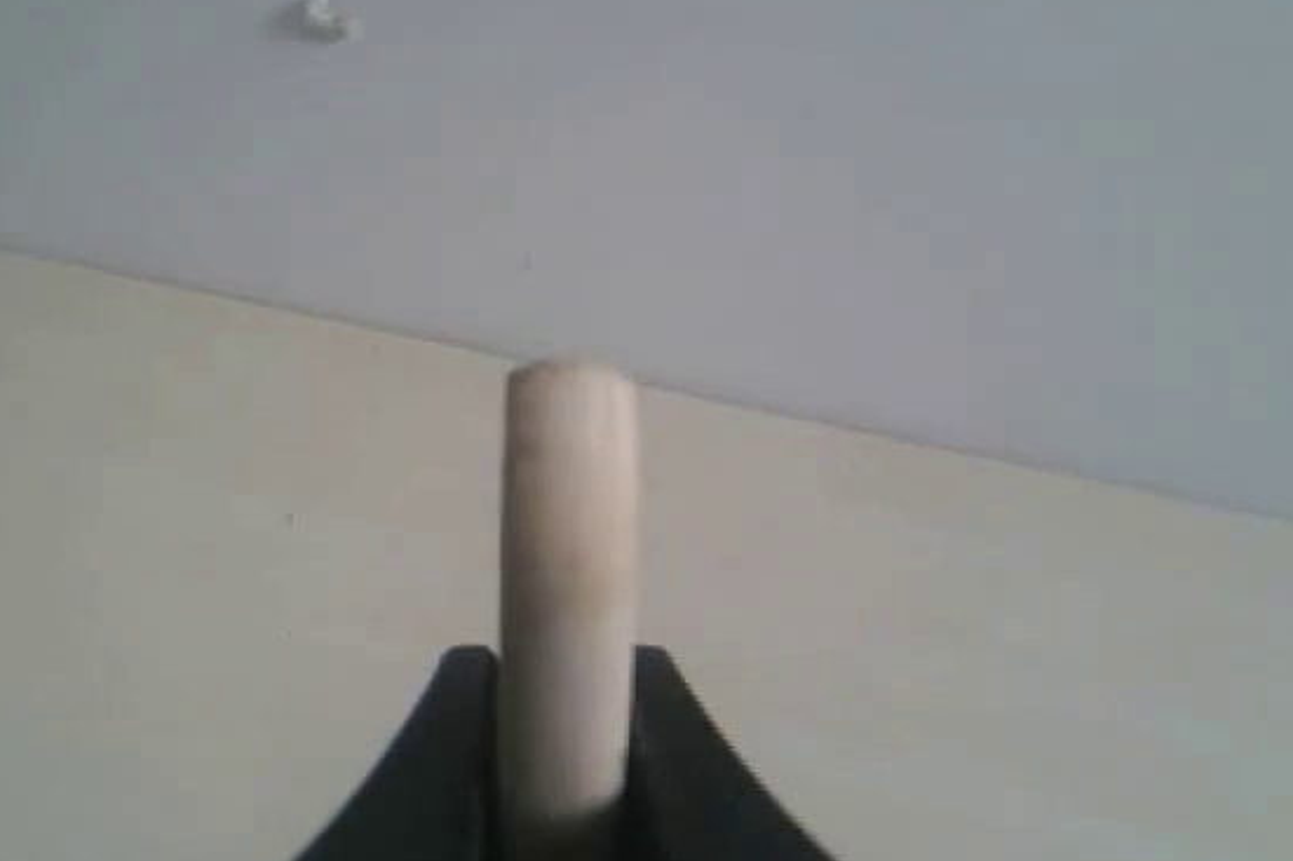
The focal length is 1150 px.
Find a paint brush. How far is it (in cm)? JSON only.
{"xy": [569, 529], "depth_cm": 8.7}
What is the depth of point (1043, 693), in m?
0.356
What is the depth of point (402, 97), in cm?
41.3
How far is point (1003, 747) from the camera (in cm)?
33.8
